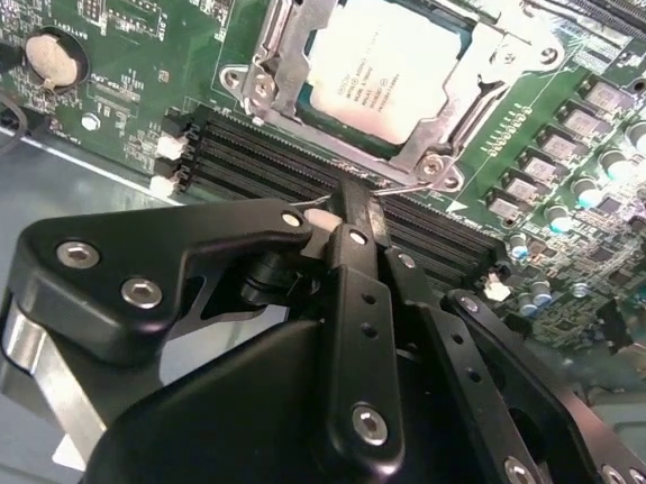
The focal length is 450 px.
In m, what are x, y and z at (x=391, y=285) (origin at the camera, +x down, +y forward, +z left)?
(0.011, 0.114, -0.018)

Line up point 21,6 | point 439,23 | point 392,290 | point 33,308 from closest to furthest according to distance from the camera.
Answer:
1. point 33,308
2. point 392,290
3. point 439,23
4. point 21,6

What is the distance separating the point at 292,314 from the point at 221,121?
0.10 metres

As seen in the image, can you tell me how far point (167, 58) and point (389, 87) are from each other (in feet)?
0.28

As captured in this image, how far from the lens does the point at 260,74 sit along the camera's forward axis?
15.9 cm

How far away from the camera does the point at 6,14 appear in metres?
0.17

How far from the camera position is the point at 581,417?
0.09 m

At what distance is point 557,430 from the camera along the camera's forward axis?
9.0 cm

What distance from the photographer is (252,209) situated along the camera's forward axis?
4.17 inches

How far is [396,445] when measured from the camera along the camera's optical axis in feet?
0.21

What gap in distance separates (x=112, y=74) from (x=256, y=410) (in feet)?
0.53

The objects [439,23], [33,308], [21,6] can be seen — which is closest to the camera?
[33,308]

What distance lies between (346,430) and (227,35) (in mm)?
144

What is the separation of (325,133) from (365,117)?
0.75 inches

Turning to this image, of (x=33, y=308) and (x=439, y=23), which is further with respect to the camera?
(x=439, y=23)

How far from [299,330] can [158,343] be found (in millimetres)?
26

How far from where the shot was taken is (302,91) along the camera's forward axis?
0.16 meters

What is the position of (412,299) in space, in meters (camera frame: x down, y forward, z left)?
(0.014, 0.108, -0.022)

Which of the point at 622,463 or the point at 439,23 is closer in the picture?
the point at 622,463

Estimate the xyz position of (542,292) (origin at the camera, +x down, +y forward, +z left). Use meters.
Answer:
(0.023, 0.204, -0.101)

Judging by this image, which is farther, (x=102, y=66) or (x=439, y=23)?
(x=102, y=66)

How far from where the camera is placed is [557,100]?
15.3cm

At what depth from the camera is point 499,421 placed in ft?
0.25
